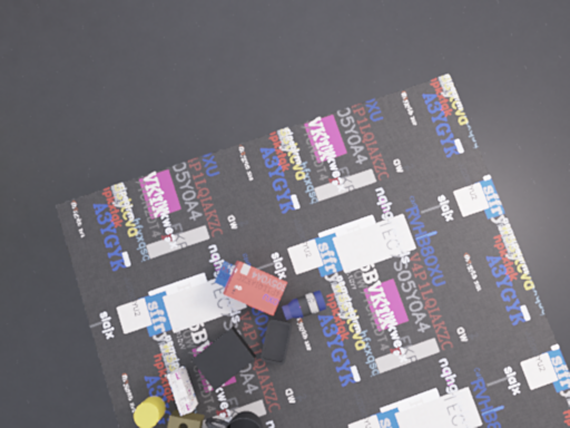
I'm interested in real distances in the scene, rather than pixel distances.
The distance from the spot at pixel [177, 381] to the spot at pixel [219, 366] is 8.9 cm.
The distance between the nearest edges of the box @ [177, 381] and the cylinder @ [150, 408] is 4.1 cm.
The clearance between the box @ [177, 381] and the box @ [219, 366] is 3.2 cm.
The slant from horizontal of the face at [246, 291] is 16°.
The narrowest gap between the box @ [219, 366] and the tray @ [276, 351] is 1.1 cm.
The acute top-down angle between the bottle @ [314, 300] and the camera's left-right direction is 19°.
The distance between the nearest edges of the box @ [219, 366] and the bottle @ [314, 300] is 9.9 cm.
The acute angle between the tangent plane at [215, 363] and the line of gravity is 90°.
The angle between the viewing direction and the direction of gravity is 7°.
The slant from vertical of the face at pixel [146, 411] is 89°.
